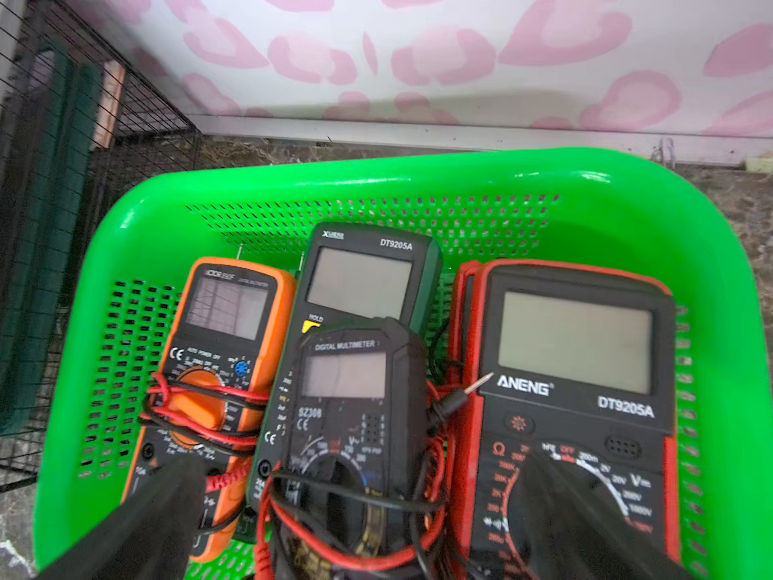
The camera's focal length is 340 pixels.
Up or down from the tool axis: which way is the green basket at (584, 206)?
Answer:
up
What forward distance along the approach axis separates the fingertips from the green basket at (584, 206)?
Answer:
0.114 m
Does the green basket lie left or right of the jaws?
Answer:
right
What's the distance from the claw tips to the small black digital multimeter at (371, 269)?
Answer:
0.119 m
